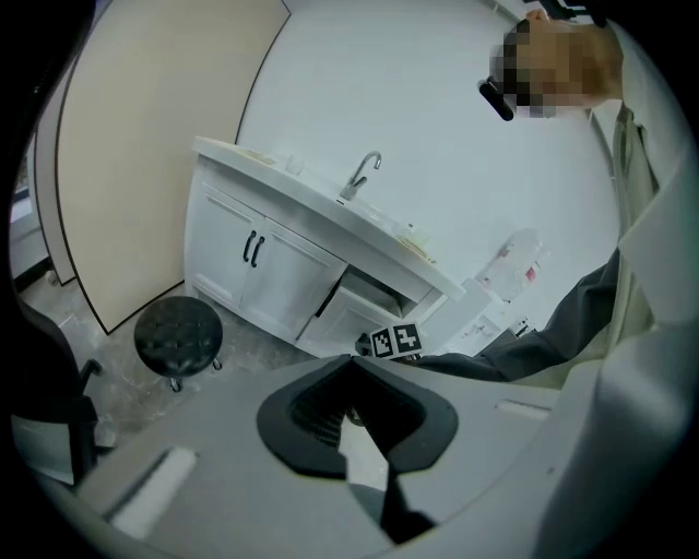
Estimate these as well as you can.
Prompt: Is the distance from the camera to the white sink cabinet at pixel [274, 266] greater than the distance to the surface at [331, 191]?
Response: nope

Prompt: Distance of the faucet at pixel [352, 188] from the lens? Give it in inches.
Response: Close to 28.4 inches.

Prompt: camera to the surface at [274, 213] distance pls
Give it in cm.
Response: It's roughly 44.9 centimeters from the lens.

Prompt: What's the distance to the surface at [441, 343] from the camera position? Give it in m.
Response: The depth is 0.889 meters.

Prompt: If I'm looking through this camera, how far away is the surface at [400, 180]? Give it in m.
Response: Looks like 0.757 meters.

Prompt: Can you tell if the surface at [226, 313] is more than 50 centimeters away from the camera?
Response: yep

